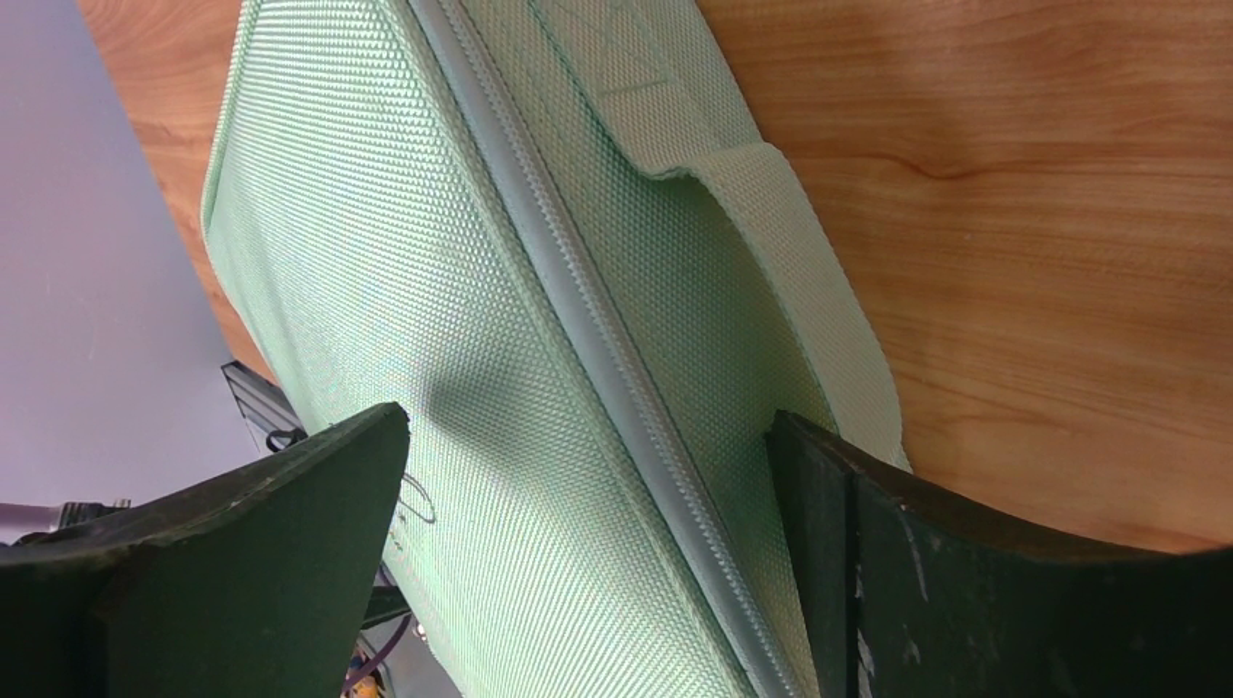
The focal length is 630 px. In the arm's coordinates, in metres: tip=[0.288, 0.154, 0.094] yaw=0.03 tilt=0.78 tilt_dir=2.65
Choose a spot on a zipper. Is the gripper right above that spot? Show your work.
Zipper: at (579, 301)
Where the gripper would land: (585, 421)
Offset right in the image ≈ 0.011 m
Offset up in the image ≈ 0.040 m
Image right, in the arm's axes = (cos(yaw), sin(yaw)) = (cos(0.03), sin(0.03)) = (1.000, 0.030)
Image up, in the arm's axes = (-sin(yaw), cos(yaw)) = (-0.030, 1.000)
Move = offset right * image right + offset up * image up = 0.011 * (1.000, 0.030) + 0.040 * (-0.030, 1.000) = (0.010, 0.040) m
New position = tip + move = (0.288, 0.154) + (0.010, 0.040) = (0.298, 0.194) m
Length of the move = sqrt(0.010^2 + 0.040^2) = 0.041 m
Lined up (within 0.02 m)? 0.041 >= 0.02, so no
